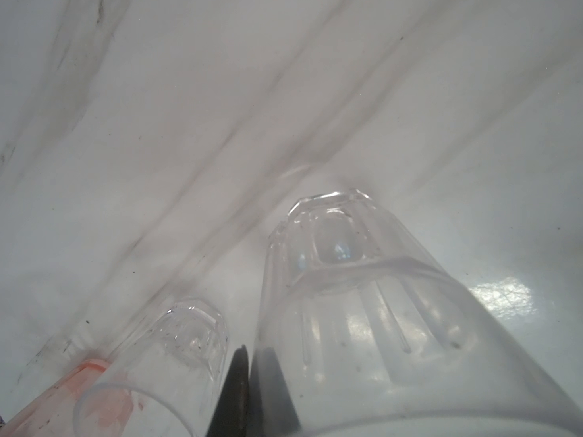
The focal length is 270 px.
> Estimate the camera's range to pixel <14, 284>. Roughly is fine.
181 millimetres
> Estimate the camera's range to pixel <373, 131>. Roughly is fine.
142 millimetres
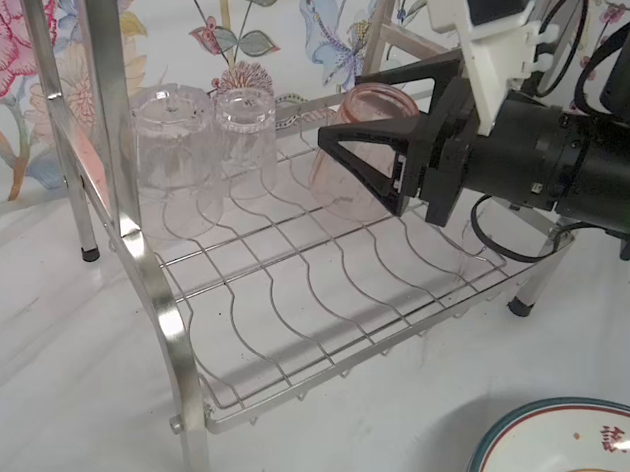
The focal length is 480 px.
> Estimate the camera's range to pixel <492, 73>. Roughly is fine.
314 millimetres
> Estimate the camera's range to pixel <399, 307>. Roughly is fine.
435 millimetres
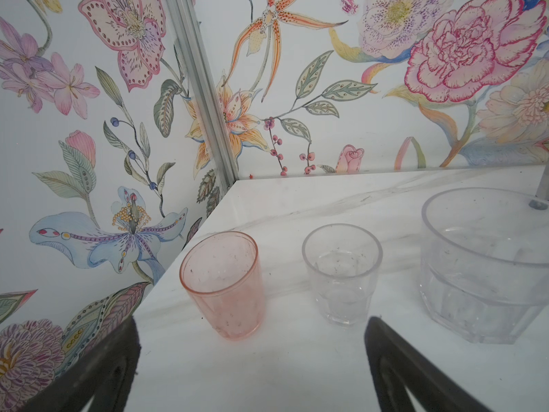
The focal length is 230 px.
> Estimate the camera's range to pixel <13, 48>. Roughly is fine.
204 millimetres
> Estimate the camera's range to pixel <152, 214>. Roughly is fine.
372 millimetres
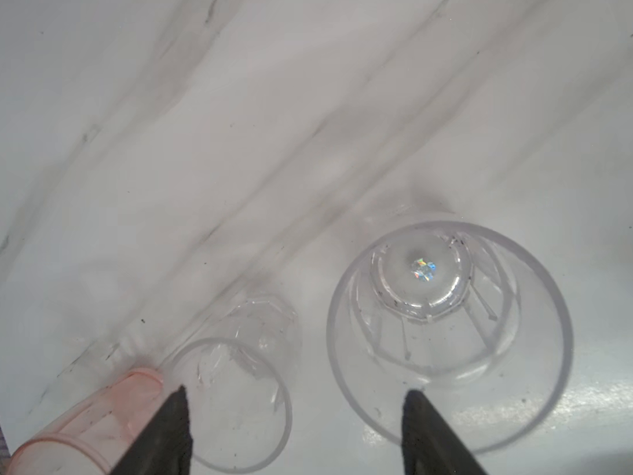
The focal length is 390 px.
> Estimate the camera's range to pixel <25, 33>. Roughly is fine.
238 millimetres
> Estimate the camera's range to pixel <568, 118>. Roughly is fine.
205 millimetres
